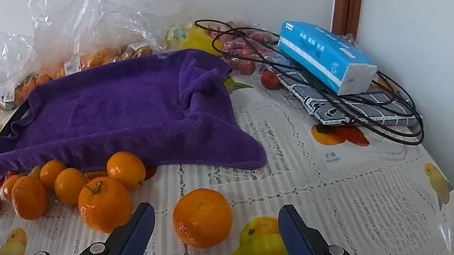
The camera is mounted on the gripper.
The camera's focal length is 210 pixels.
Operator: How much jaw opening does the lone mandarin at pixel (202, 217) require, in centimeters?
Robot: The physical width of the lone mandarin at pixel (202, 217) comes out to 4.1cm.
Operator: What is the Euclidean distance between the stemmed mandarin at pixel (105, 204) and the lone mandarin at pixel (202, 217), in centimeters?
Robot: The stemmed mandarin at pixel (105, 204) and the lone mandarin at pixel (202, 217) sit about 6.9cm from each other.
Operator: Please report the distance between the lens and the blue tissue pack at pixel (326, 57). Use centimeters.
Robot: Along the camera's viewing axis, the blue tissue pack at pixel (326, 57) is 24.6cm out.
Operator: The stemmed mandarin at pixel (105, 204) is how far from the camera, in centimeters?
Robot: From the lens, the stemmed mandarin at pixel (105, 204) is about 13.2cm away.
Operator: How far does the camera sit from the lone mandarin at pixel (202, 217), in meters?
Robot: The distance from the camera to the lone mandarin at pixel (202, 217) is 0.130m.
